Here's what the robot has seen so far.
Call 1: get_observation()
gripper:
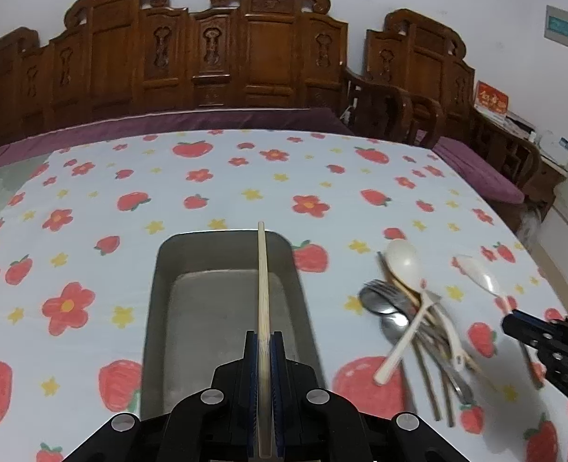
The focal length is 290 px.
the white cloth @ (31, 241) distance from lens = 29.9 cm
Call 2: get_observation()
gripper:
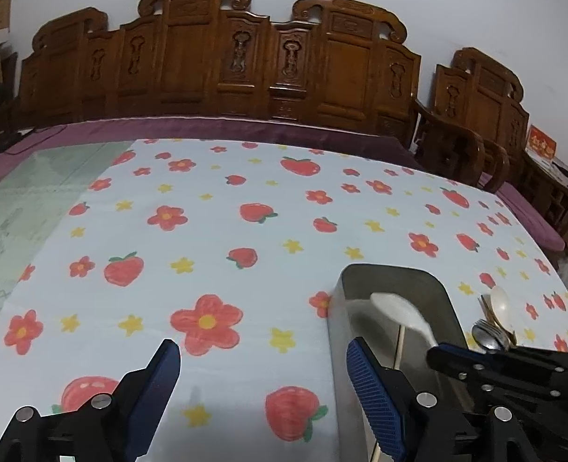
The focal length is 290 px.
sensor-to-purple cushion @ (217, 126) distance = 104.5 cm
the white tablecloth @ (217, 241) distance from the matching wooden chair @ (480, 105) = 155.2 cm
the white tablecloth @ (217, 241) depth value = 35.4 cm
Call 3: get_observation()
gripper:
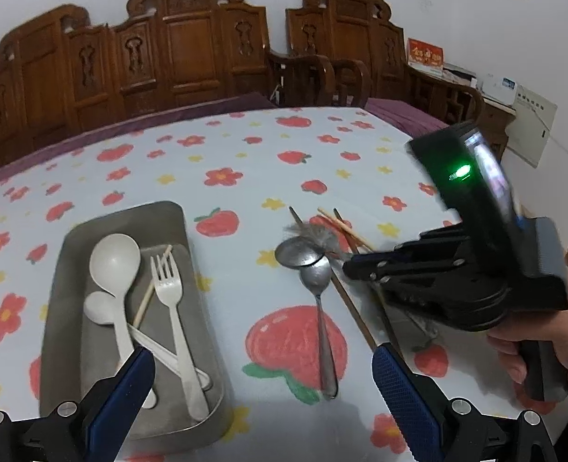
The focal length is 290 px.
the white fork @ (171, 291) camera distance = 23.4 cm
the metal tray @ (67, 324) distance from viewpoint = 17.5 cm
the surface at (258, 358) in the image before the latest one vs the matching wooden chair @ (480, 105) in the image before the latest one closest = the surface at (258, 358) in the image before the latest one
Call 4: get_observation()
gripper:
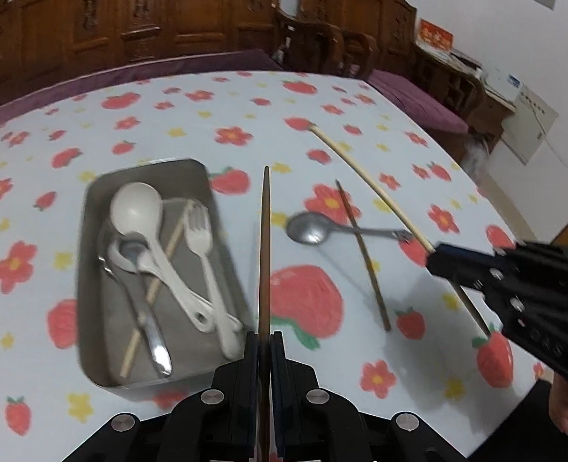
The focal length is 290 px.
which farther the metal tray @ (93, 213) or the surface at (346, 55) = the surface at (346, 55)
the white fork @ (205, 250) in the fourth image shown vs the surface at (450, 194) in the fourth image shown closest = the white fork @ (205, 250) in the fourth image shown
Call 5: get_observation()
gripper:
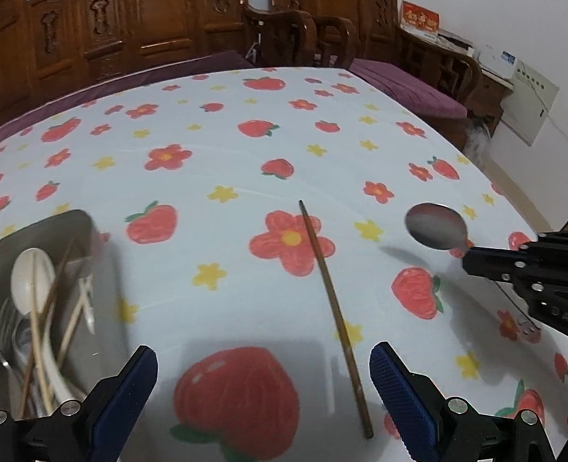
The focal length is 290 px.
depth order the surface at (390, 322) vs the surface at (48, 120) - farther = the surface at (48, 120)
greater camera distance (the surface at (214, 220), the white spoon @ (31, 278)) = the surface at (214, 220)
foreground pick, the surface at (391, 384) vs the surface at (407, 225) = the surface at (391, 384)
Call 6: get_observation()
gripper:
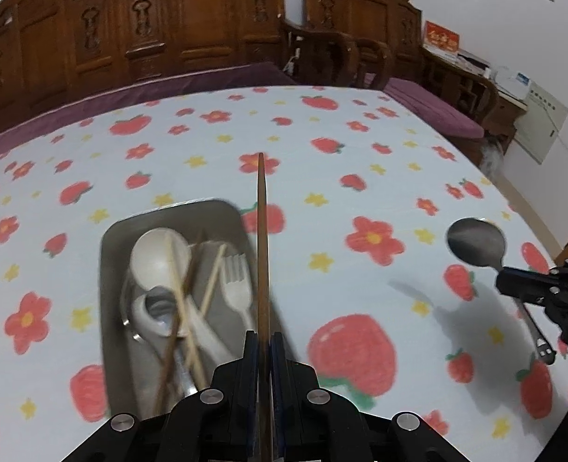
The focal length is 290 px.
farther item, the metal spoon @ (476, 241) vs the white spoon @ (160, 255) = the white spoon
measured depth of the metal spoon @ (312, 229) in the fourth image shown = 30.7 cm
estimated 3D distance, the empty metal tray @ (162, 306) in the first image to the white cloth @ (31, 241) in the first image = 27.5 cm
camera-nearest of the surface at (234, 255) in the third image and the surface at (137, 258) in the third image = the surface at (137, 258) in the third image
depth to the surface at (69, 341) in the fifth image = 15.5 cm
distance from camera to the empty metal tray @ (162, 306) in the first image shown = 23.0 cm
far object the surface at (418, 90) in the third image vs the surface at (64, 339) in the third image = the surface at (418, 90) in the third image
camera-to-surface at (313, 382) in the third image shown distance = 18.5 cm
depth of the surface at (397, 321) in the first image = 26.6 cm
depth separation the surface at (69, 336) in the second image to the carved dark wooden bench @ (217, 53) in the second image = 86.0 cm
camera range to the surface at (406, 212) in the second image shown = 48.9 cm
